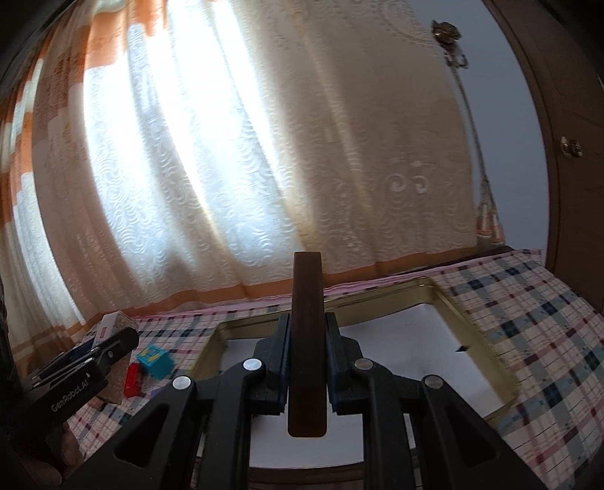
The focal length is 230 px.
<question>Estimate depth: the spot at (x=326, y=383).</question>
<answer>8.7 cm.</answer>
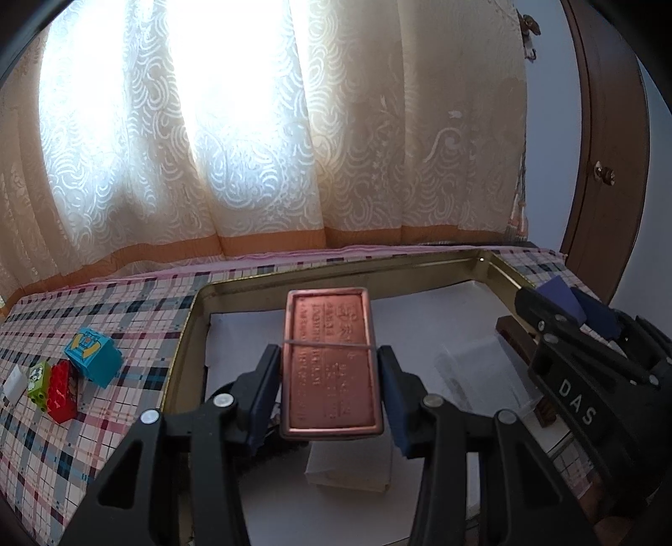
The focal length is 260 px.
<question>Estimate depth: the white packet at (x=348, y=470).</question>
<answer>9.8 cm.</answer>
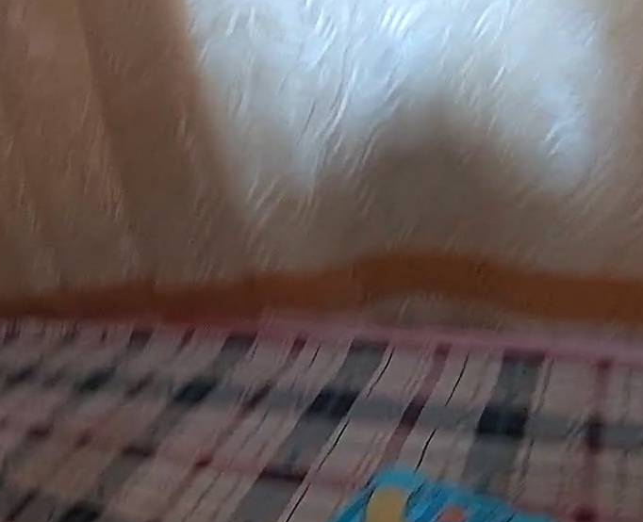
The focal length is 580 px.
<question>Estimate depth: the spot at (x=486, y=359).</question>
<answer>28.3 cm.</answer>
